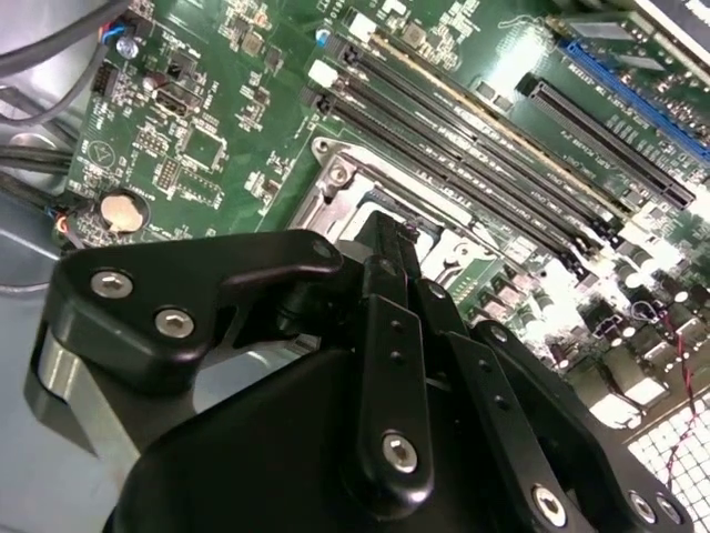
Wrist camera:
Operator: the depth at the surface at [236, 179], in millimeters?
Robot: 204mm.
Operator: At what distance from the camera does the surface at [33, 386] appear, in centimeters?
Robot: 7.7cm.
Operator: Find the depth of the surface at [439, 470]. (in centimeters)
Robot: 7.2cm.
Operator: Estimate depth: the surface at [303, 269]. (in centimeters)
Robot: 10.2cm.
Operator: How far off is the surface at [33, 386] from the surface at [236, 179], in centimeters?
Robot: 14.1cm.
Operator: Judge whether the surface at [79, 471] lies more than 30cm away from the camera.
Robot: Nope.
